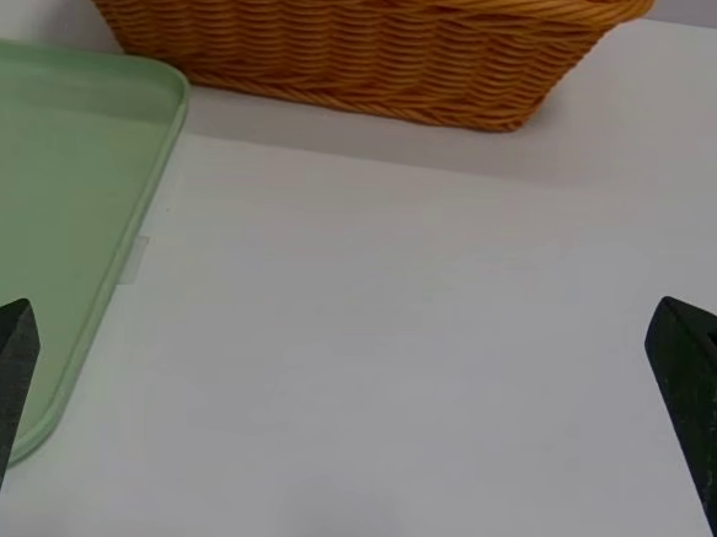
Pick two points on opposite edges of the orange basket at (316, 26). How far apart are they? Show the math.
Actual size ≈ 25.0 cm
Edge pixels: (106, 20), (627, 20)
Size in pixels = 627 − 106 = 521 px
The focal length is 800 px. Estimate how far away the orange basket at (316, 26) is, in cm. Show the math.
Distance from the camera = focal length × actual size / size in pixels = 800 × 25.0 / 521 = 38.4 cm
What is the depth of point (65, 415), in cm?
28.7
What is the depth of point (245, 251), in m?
0.353
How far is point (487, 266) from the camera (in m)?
0.358
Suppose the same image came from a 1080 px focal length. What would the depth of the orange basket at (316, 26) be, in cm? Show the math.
Distance from the camera = focal length × actual size / size in pixels = 1080 × 25.0 / 521 = 51.8 cm
